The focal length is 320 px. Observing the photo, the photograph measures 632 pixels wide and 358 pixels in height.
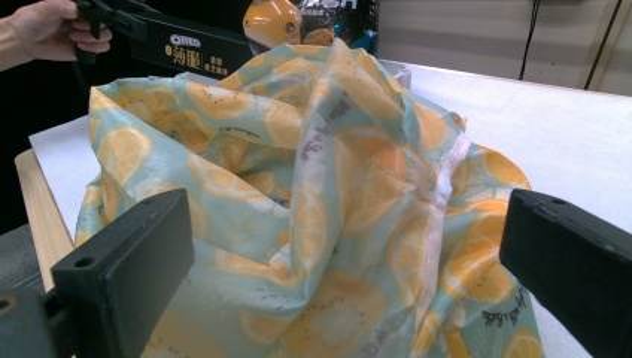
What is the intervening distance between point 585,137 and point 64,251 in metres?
0.502

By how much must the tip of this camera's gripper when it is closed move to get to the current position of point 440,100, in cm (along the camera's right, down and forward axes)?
(15.3, -11.0, 30.4)

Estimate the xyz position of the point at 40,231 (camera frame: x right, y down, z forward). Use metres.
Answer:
(-0.276, 0.052, 0.323)

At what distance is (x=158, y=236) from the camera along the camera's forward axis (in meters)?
0.071

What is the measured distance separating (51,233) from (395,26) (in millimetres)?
1605

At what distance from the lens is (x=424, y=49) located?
5.017ft

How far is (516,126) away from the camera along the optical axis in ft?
1.128

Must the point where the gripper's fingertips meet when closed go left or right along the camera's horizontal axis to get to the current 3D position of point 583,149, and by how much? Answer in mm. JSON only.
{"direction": "right", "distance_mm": 238}

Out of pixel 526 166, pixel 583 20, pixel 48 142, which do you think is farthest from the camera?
pixel 583 20

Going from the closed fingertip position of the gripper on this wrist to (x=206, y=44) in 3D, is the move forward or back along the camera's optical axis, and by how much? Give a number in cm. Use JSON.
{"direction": "forward", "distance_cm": 29.5}

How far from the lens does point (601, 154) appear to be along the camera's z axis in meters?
0.287

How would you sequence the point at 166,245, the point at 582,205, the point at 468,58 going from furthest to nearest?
the point at 468,58 > the point at 582,205 > the point at 166,245

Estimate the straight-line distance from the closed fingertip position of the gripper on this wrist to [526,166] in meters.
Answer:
0.252

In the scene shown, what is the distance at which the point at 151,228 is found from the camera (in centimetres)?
6.8

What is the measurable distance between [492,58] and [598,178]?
1.307 meters

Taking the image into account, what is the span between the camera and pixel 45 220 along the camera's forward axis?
0.338 metres

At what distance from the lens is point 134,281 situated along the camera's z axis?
6.1 centimetres

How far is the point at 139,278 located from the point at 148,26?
450 millimetres

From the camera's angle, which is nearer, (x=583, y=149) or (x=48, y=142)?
(x=583, y=149)

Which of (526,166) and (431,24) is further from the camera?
(431,24)

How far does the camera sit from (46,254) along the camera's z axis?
294 mm

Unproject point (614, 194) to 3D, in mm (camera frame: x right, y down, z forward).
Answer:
(230, 11, 246)

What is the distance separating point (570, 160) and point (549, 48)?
4.056 feet

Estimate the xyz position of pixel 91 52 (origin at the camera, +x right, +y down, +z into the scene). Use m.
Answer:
(-0.315, -0.179, 0.454)

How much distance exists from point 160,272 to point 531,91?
1.546 feet

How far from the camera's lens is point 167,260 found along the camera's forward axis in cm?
7.5

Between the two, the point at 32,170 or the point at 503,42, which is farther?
the point at 503,42
